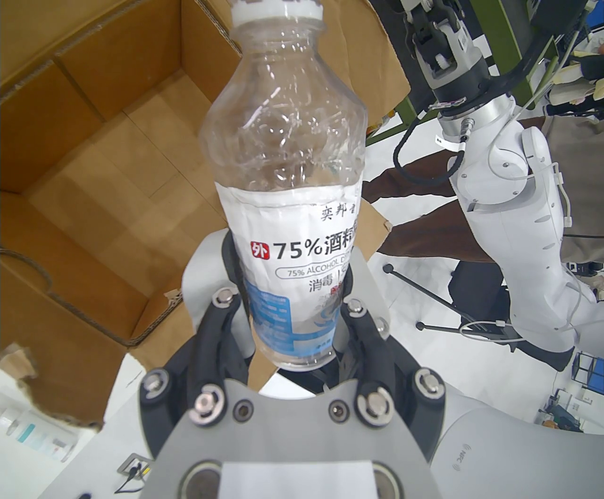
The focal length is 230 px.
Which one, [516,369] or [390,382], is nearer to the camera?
[390,382]

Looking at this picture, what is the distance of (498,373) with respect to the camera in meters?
1.970

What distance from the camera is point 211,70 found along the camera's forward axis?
287 millimetres

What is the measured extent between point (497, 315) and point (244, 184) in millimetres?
1632

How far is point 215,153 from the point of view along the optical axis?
2.84 inches

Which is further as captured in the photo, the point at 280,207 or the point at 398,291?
the point at 398,291

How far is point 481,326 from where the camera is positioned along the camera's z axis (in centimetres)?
113.0

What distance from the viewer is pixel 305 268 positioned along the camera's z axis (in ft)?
0.286

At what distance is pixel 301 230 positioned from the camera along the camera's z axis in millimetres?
78

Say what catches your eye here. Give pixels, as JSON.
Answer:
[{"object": "clear plastic bottle", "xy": [287, 141]}]

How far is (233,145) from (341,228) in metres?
0.046

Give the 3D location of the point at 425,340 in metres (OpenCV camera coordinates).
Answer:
(0.963, 0.658, 1.610)

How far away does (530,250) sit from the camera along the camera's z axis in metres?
0.302

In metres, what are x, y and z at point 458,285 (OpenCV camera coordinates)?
(0.848, 0.179, 1.128)

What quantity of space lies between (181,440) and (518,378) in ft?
11.014

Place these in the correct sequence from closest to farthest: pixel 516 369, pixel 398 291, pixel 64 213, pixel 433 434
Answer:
pixel 433 434
pixel 64 213
pixel 398 291
pixel 516 369

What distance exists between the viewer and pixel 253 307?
0.114m

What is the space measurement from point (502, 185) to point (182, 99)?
0.469 metres
